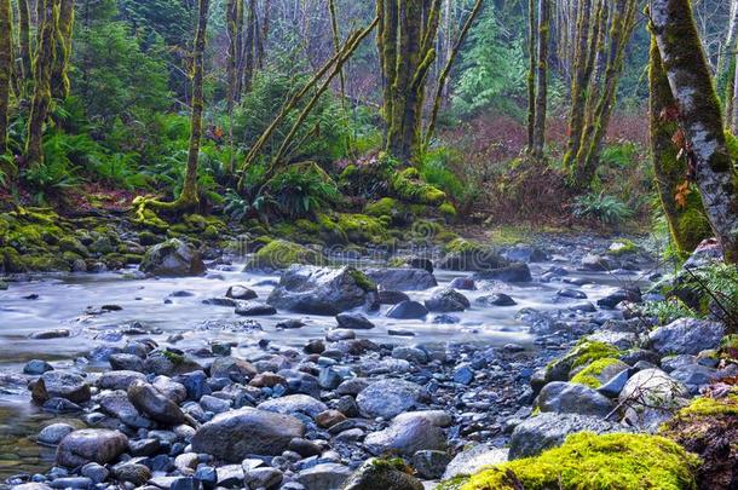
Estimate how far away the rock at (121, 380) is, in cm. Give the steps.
Endpoints: (97, 380), (146, 380)
True size ≈ 36.3 cm
Apparent size = 146 - 97 = 49 px
Focal length ≈ 760 px
Distance = focal length · true size / apparent size = 760 · 36.3 / 49 = 563.0 cm
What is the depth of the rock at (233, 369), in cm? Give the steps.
Endpoints: (210, 364), (256, 373)
True size ≈ 37.5 cm
Apparent size = √((256 - 210)² + (373 - 364)²) = 47 px
Distance = focal length · true size / apparent size = 760 · 37.5 / 47 = 606.4 cm
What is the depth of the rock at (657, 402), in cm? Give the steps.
Endpoints: (618, 399), (686, 399)
True size ≈ 32.0 cm
Apparent size = 686 - 618 = 68 px
Distance = focal length · true size / apparent size = 760 · 32.0 / 68 = 357.6 cm
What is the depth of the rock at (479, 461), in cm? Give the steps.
Endpoints: (442, 475), (509, 451)
True size ≈ 35.5 cm
Apparent size = √((509 - 442)² + (475 - 451)²) = 71 px
Distance = focal length · true size / apparent size = 760 · 35.5 / 71 = 380.0 cm
